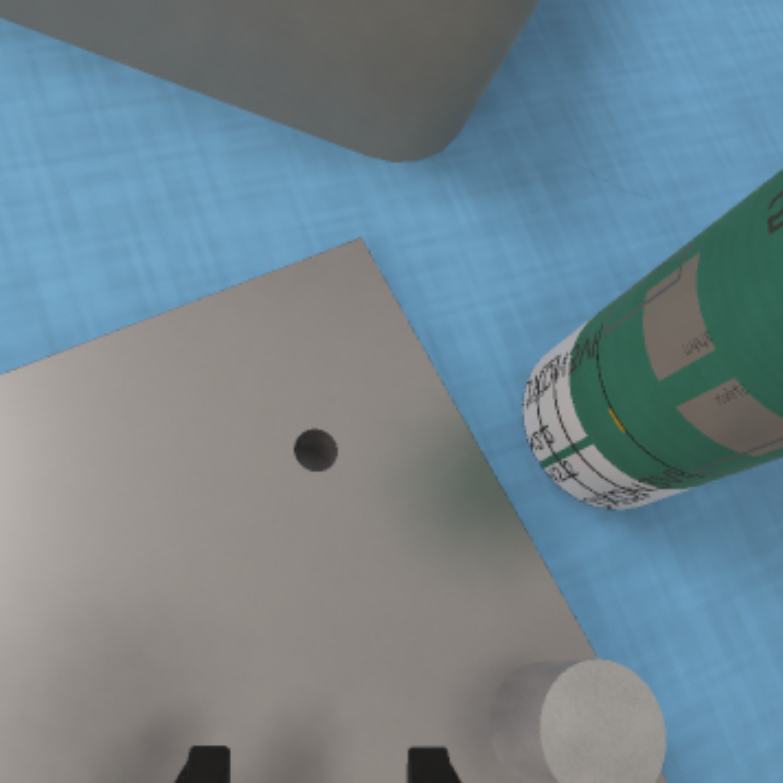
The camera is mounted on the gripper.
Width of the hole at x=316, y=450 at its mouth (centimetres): 1
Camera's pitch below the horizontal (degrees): 64
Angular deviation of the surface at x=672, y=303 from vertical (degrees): 0
